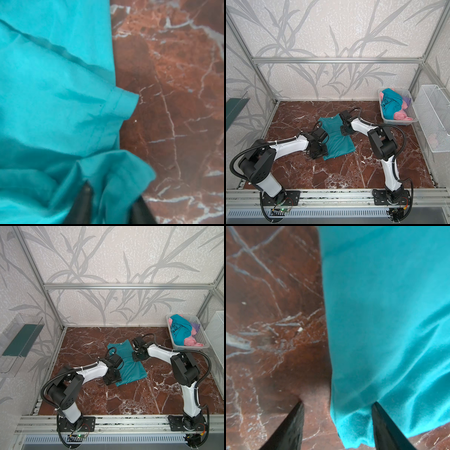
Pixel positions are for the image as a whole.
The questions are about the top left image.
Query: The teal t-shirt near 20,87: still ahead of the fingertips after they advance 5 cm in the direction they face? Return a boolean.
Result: False
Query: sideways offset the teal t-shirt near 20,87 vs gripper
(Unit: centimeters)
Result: Around 6.4 cm left.
